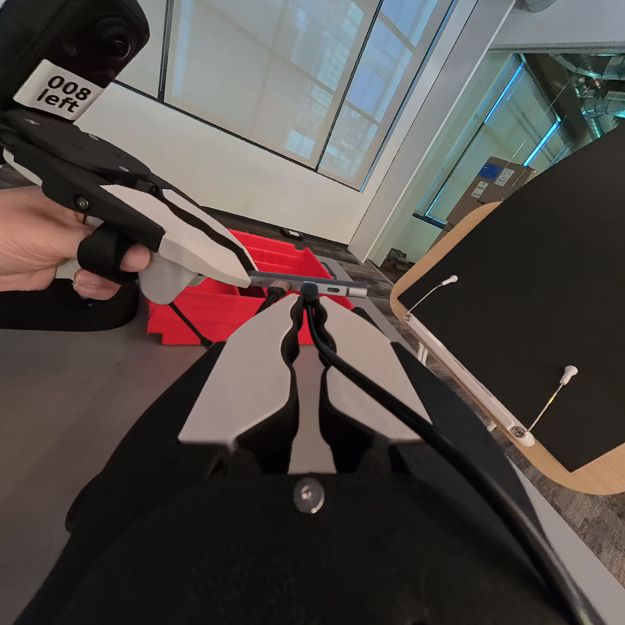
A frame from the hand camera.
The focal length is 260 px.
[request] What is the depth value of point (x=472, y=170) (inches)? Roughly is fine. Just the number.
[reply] 158
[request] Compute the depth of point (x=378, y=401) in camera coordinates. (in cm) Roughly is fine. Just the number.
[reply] 7
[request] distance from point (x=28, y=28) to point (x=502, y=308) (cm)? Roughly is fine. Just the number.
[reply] 47
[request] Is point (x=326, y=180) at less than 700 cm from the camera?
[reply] Yes
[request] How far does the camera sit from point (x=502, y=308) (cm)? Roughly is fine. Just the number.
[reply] 35
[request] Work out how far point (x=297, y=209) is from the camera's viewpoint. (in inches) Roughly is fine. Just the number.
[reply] 124
